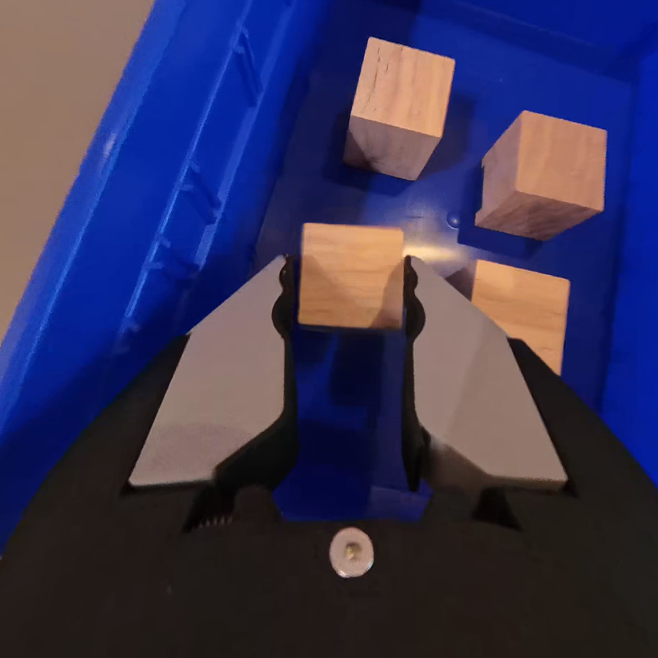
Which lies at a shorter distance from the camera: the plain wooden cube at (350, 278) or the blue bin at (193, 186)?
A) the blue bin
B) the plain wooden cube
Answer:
A
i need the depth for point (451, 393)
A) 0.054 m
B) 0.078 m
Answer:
B
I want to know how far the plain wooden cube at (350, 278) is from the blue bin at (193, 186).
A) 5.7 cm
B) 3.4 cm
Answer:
A
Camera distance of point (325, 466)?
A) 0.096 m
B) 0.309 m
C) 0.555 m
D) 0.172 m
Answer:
D
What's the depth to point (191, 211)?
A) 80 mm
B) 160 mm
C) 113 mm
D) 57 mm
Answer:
C
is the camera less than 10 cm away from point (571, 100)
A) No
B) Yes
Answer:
A
